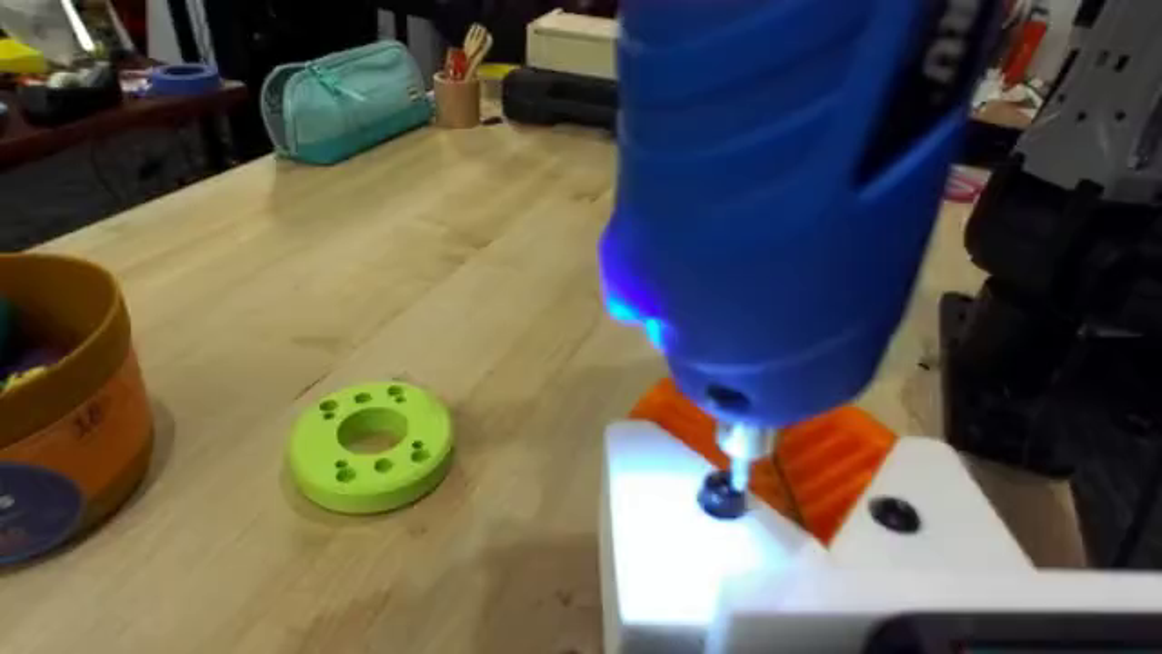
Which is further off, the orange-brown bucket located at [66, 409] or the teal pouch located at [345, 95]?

the teal pouch

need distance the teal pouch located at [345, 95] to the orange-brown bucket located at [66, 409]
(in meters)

around 0.521 meters

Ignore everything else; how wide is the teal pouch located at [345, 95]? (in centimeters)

around 10.9 centimeters

